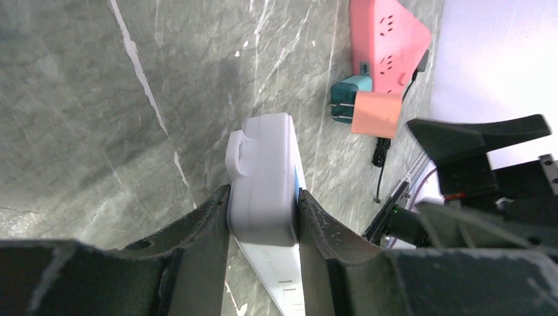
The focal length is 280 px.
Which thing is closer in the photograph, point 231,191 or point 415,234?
point 231,191

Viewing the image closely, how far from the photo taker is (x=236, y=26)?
0.192m

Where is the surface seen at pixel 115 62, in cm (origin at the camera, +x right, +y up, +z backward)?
(-8.3, 4.9, -14.3)

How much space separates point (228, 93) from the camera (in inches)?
7.94

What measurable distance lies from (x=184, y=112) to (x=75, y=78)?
6.0 cm

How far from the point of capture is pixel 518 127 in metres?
0.267

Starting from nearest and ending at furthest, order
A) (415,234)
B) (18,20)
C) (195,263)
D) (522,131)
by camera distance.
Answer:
(195,263)
(18,20)
(522,131)
(415,234)

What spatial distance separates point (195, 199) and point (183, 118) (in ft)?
0.195

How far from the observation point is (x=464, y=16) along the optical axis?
1.855 ft

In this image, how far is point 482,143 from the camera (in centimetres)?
27.4

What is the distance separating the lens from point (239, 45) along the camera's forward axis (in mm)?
198

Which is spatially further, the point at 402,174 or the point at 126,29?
the point at 402,174

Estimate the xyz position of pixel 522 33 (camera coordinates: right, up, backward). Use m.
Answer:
(0.456, 0.235, -0.525)

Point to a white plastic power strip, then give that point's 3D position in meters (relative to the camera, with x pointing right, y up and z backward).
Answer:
[262,155], at (-0.008, 0.002, -0.142)

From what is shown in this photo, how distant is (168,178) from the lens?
0.600 ft

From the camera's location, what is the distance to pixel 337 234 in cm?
8.5

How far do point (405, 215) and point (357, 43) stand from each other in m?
0.382

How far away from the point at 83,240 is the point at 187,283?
0.117 m
